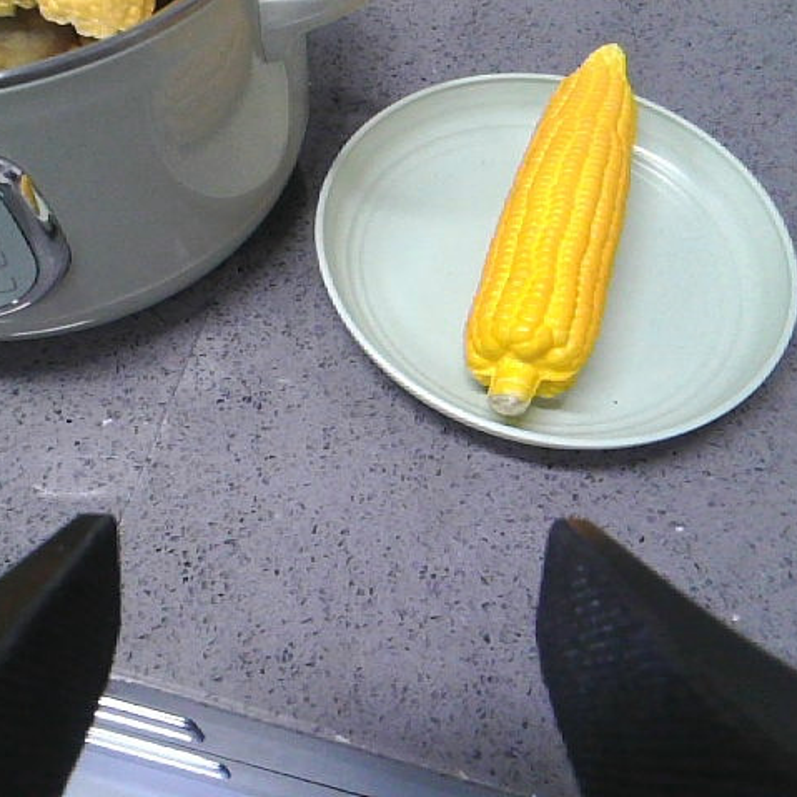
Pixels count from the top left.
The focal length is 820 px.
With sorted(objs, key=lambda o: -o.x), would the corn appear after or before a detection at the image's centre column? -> before
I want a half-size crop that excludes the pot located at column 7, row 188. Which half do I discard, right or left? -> left
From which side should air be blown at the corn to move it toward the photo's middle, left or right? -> right
